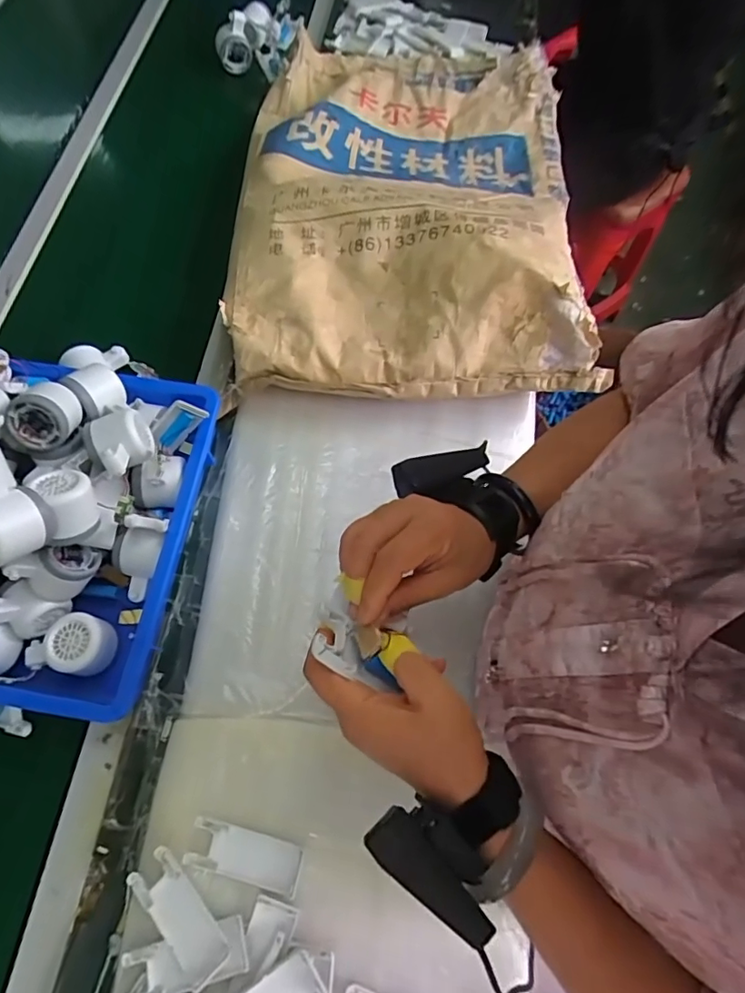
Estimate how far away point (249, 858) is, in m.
0.470
